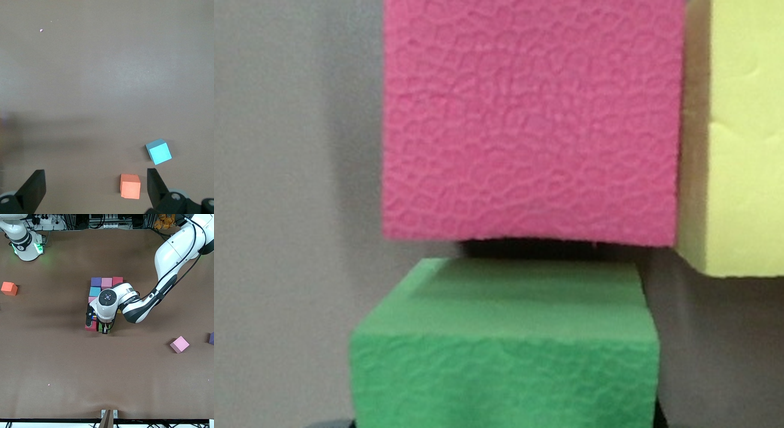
[request] How far is pixel (322,244) away from the red block seen at (536,98)? (Unit: centimetres) Digits only.
[reply] 9.7
[request] I'd like the distance from the camera to the red block seen at (536,98). (Unit: centimetres) Digits only.
[reply] 11.6
[request] From this vantage point, how far off is the green block seen at (506,404)? (Unit: centimetres) Digits only.
[reply] 11.1
[request] What is the depth value of pixel (727,360)? (Unit: centimetres) Digits only.
[reply] 17.5
[request] Estimate the distance between the camera and pixel (420,347). (Unit: centimetres) Digits only.
[reply] 11.0
